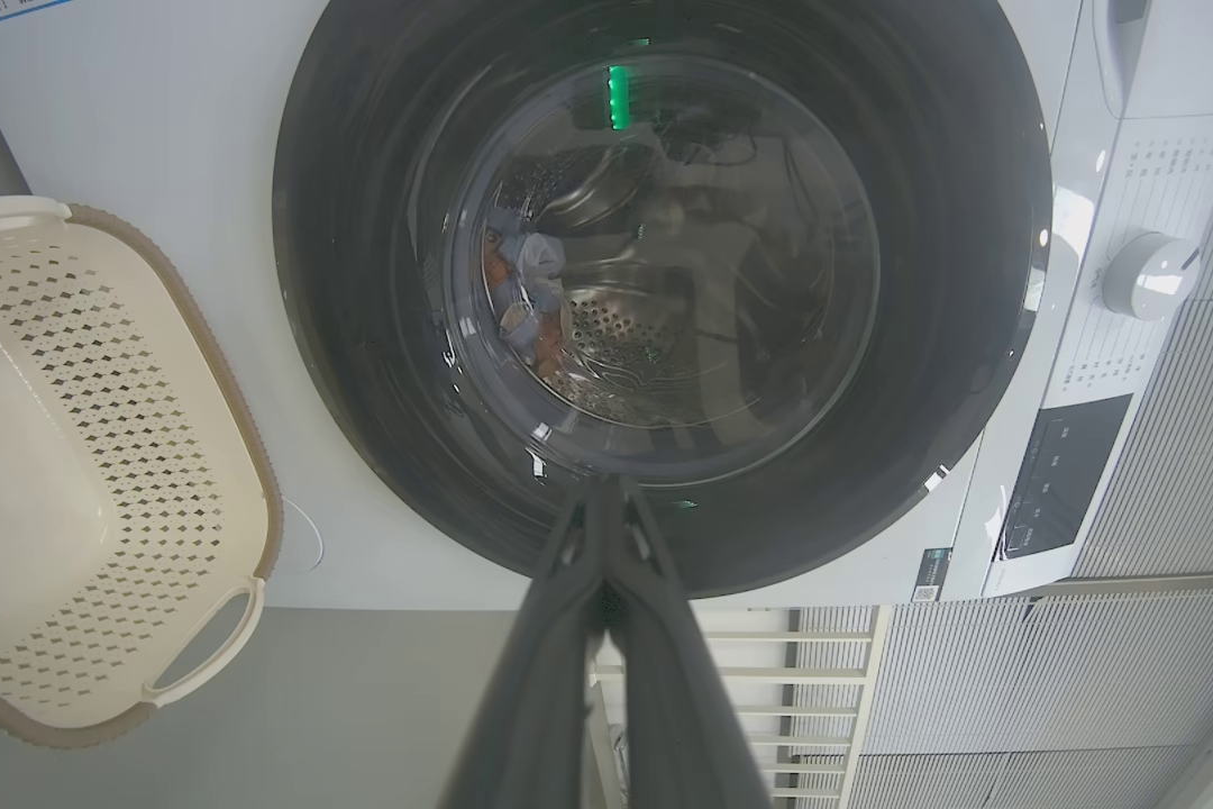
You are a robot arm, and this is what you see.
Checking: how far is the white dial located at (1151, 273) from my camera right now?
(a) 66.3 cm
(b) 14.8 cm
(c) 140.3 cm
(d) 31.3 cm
d
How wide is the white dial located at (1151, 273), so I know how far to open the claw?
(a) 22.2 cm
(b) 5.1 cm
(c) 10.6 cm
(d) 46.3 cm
b
